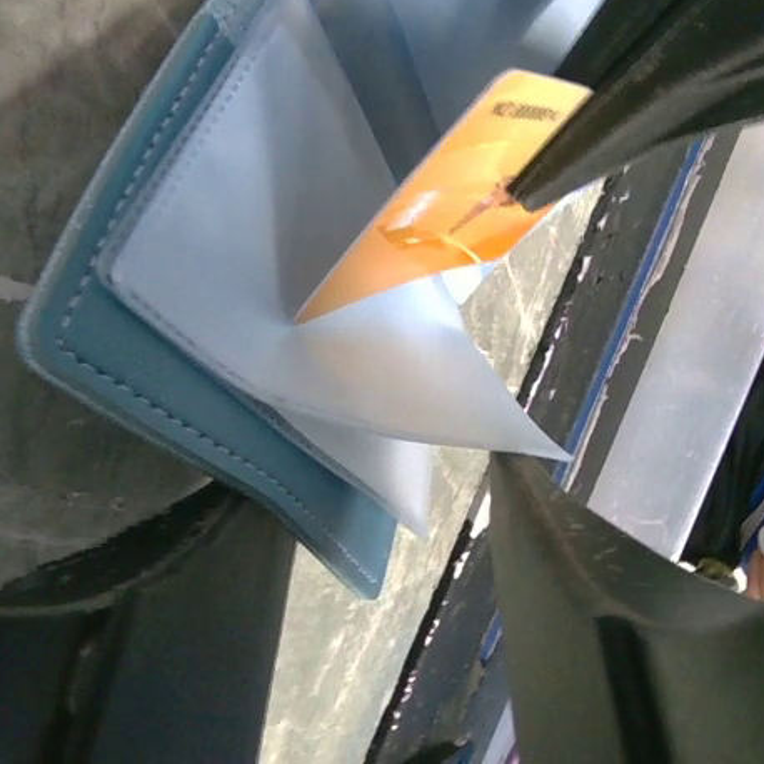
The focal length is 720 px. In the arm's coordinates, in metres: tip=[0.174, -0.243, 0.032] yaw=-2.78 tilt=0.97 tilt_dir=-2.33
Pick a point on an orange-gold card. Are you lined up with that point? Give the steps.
Orange-gold card: at (449, 222)
Where the gripper would land, going straight down: (395, 452)
Error right in the picture: about 0.016 m
Error up in the picture: about 0.045 m
Picture right, in the arm's axes = (cos(yaw), sin(yaw)) = (cos(-2.78), sin(-2.78)) = (-0.935, -0.354)
Picture up, in the arm's axes = (-sin(yaw), cos(yaw)) = (0.354, -0.935)
Move = error right * picture right + error up * picture up = 0.016 * (-0.935, -0.354) + 0.045 * (0.354, -0.935) = (0.001, -0.048) m
New position = tip + move = (0.174, -0.243) + (0.001, -0.048) = (0.175, -0.291) m
Distance to move = sqrt(0.001^2 + (-0.048)^2) = 0.048 m
Lined up (within 0.02 m)? 0.048 >= 0.02, so no
